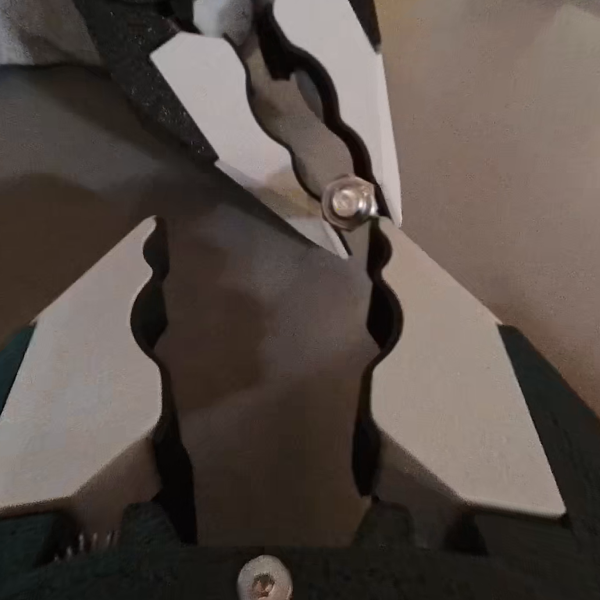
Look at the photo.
[request] Depth to pixel (461,185), please. Use millimetres. Number only.
[reply] 236
[request] Is pixel (410,243) located more distant from the camera compared to pixel (10,43)?
[reply] No
[request] Estimate the distance between the camera and pixel (597,418). Use millimetres. Number only.
[reply] 80
